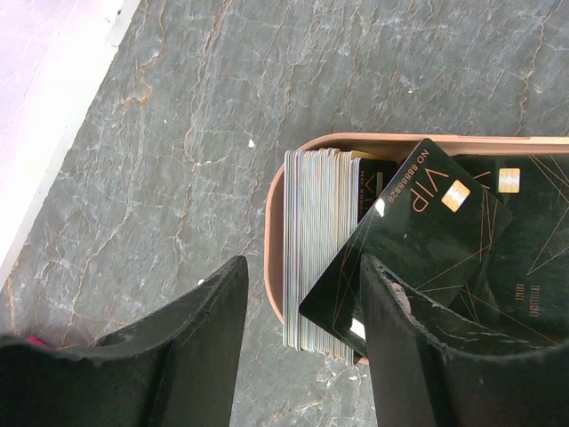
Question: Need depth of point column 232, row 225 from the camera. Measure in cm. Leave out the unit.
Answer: 24.3

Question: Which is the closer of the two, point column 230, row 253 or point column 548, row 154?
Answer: point column 548, row 154

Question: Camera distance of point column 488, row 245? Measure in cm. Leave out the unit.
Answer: 15.0

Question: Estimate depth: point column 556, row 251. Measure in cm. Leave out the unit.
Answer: 16.1

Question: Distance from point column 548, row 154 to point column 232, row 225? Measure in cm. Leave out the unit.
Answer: 17.3

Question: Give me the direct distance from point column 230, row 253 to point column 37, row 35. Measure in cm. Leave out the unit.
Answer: 18.9

